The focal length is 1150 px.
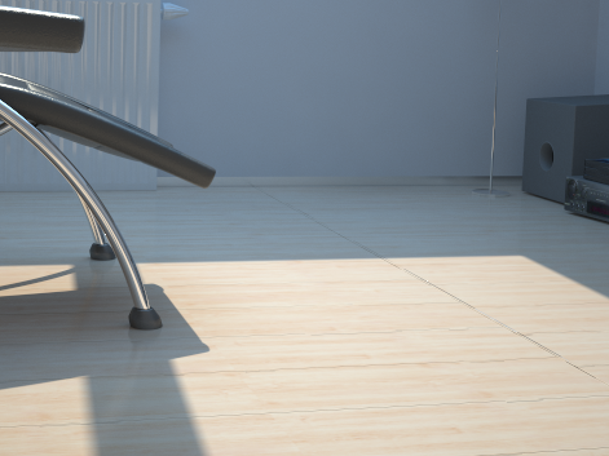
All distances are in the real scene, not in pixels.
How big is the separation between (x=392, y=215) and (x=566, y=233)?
2.08ft

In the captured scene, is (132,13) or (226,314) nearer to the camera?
(226,314)

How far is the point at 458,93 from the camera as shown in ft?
16.8

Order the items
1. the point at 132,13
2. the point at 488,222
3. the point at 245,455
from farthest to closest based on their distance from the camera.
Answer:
the point at 132,13 → the point at 488,222 → the point at 245,455

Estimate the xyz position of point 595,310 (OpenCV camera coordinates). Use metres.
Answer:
(0.72, 0.20, 2.95)

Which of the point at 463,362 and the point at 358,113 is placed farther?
the point at 358,113

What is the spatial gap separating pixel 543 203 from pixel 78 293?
2.44 meters

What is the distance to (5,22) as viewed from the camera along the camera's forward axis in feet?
5.01

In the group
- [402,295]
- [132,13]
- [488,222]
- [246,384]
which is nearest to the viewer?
[246,384]

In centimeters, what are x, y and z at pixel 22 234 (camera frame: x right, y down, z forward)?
(-90, 2, 362)

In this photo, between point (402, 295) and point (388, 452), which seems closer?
point (388, 452)

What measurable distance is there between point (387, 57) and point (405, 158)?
0.46 meters

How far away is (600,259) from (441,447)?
183cm

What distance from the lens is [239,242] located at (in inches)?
144

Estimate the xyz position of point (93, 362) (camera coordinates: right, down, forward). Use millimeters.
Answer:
(-425, 270, 2313)

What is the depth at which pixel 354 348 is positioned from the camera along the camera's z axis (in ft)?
8.22

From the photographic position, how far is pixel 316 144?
4.97 metres

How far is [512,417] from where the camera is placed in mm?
2110

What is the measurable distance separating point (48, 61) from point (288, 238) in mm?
1377

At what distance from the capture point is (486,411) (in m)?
2.14

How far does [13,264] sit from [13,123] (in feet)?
2.79

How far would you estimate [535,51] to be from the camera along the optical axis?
205 inches

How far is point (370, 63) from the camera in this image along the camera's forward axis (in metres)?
4.98
